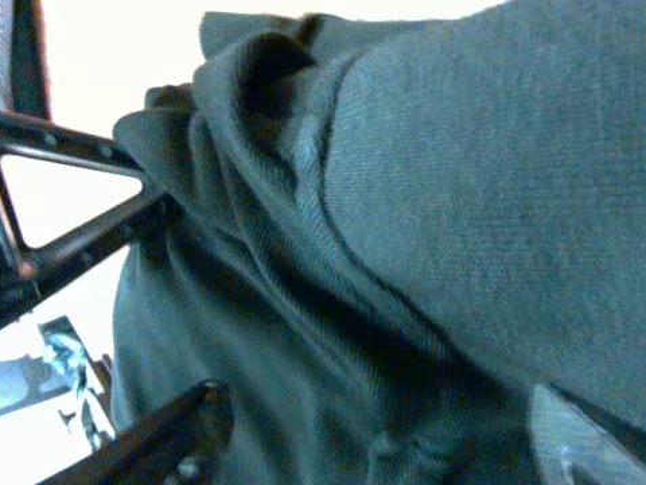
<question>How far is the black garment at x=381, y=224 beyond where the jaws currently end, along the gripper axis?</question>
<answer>approximately 1.7 centimeters</answer>
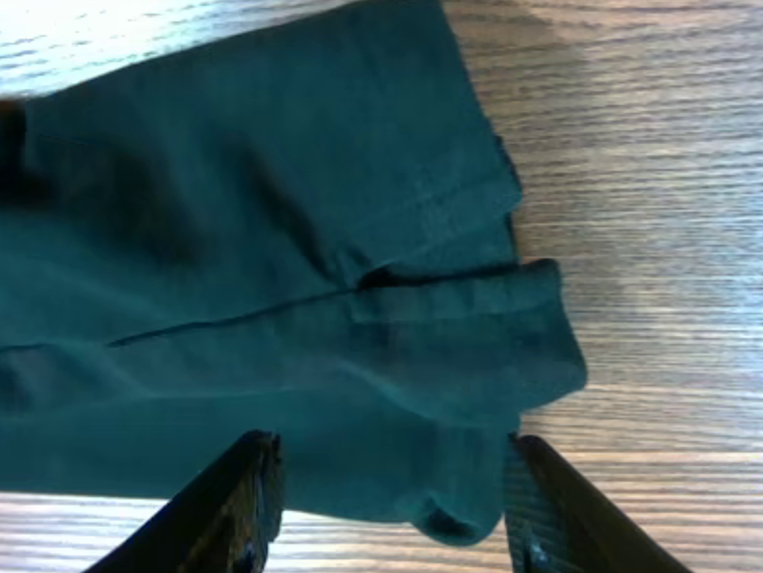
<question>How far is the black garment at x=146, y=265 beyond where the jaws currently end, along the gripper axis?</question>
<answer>approximately 7.8 centimeters</answer>
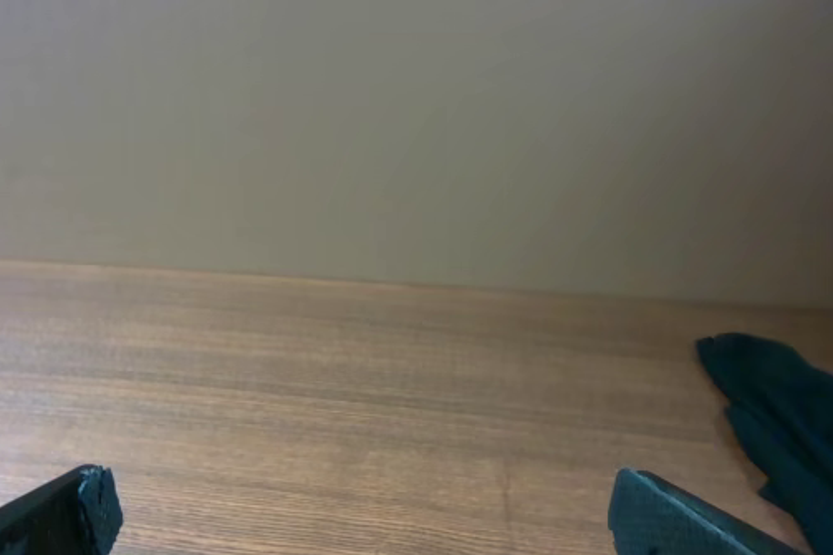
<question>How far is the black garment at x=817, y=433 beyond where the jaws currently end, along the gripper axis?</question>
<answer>approximately 23.5 centimeters</answer>
